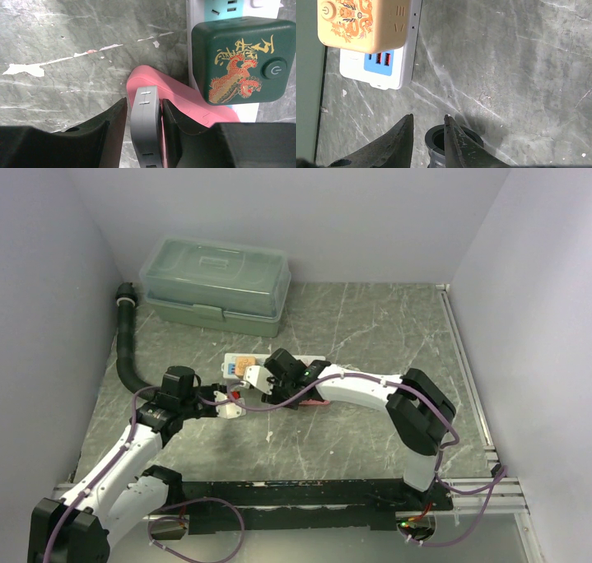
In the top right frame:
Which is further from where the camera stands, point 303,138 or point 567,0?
point 303,138

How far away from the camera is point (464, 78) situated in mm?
233

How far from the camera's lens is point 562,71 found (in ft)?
0.60

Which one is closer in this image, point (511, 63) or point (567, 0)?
point (567, 0)

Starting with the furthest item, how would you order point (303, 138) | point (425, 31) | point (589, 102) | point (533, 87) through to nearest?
1. point (303, 138)
2. point (425, 31)
3. point (533, 87)
4. point (589, 102)

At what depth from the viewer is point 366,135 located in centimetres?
33.7

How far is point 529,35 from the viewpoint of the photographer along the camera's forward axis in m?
0.19

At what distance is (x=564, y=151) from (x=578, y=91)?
50mm

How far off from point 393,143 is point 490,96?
142 mm

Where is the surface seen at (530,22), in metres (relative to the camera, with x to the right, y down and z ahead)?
(0.070, -0.050, 0.192)

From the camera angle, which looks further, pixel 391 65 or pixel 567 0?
pixel 391 65

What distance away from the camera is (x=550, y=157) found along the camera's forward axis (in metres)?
0.20

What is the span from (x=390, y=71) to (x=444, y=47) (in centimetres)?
6.2

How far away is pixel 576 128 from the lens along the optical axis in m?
0.18

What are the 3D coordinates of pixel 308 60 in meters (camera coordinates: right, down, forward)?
(-0.200, -0.035, 0.337)

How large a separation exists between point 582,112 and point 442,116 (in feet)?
0.44

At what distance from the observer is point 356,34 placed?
17.7cm

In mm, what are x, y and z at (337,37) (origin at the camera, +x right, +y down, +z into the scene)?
(-84, -36, 181)

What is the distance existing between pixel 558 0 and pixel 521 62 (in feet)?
0.18

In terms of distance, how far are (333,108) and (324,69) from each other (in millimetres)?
66

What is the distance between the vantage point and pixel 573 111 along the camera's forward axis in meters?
0.18

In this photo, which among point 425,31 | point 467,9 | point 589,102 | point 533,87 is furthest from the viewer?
point 425,31

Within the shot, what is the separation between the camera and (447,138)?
10.6 centimetres
